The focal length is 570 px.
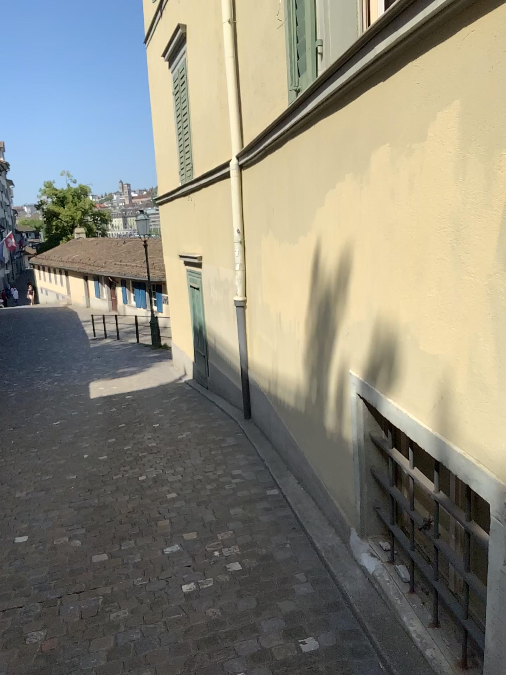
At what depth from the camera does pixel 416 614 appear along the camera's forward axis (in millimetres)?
2268

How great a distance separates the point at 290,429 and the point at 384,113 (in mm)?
2668

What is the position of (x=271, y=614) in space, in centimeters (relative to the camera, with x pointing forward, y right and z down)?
(252, 8, 124)

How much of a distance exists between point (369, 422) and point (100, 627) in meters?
1.56

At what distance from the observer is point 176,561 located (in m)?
3.15

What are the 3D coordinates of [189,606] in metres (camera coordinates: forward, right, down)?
(2.67, -0.30, 1.28)

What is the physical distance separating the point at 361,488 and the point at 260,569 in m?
0.68

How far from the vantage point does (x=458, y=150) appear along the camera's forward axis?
165 cm

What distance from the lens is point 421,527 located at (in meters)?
2.36

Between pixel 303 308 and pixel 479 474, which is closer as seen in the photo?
pixel 479 474

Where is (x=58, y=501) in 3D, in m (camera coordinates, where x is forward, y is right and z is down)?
(4.39, -1.52, 1.28)

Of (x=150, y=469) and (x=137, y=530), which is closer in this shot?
(x=137, y=530)

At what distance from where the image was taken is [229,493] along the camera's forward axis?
413 centimetres

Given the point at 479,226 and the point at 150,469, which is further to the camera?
the point at 150,469

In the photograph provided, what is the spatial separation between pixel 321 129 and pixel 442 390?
5.87ft

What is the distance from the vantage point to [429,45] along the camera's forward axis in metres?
1.82

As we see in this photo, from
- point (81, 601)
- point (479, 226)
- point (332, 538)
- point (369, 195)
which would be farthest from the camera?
point (332, 538)

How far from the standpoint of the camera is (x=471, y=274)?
1604 mm

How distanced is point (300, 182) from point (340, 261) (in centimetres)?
94

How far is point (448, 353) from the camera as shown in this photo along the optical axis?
177 centimetres

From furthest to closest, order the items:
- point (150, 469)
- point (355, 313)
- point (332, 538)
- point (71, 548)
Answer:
point (150, 469) > point (71, 548) > point (332, 538) > point (355, 313)

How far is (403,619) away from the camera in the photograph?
226 centimetres

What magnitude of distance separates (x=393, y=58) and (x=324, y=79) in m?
0.80
